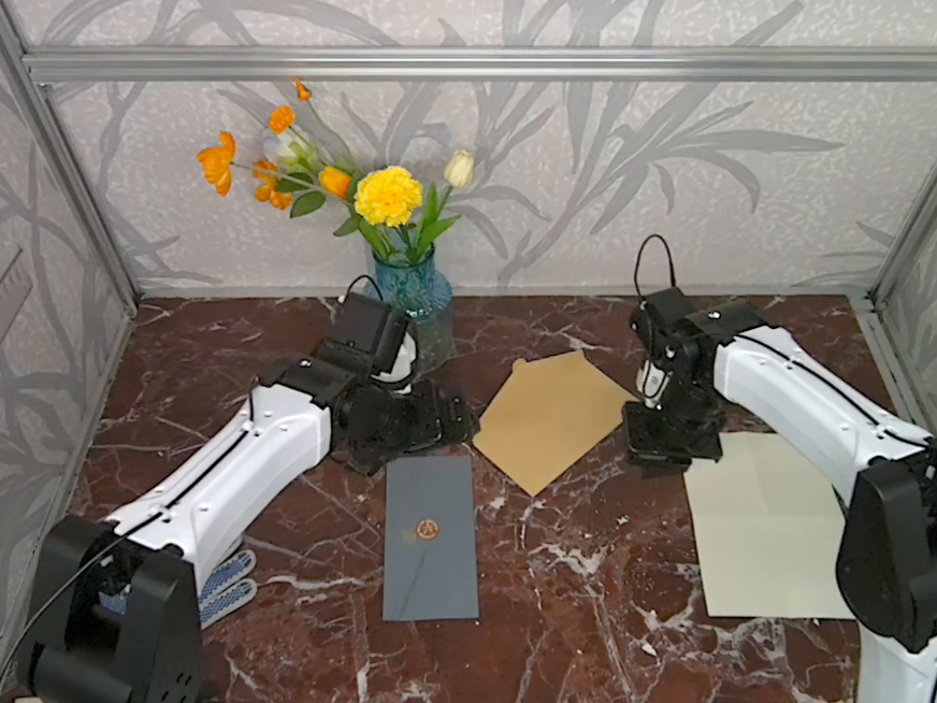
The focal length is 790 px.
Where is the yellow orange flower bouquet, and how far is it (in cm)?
(293, 166), 102.9 cm
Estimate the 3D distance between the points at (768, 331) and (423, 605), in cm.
49.3
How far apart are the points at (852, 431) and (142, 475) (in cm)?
84.8
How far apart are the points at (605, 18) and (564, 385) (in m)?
0.476
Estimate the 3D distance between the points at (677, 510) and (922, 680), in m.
0.431
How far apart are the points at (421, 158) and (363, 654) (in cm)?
64.4
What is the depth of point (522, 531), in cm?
97.5
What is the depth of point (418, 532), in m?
0.974
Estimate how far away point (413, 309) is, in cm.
105.0
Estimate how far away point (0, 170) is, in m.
0.952
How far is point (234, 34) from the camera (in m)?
0.956
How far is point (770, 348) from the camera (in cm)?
66.0
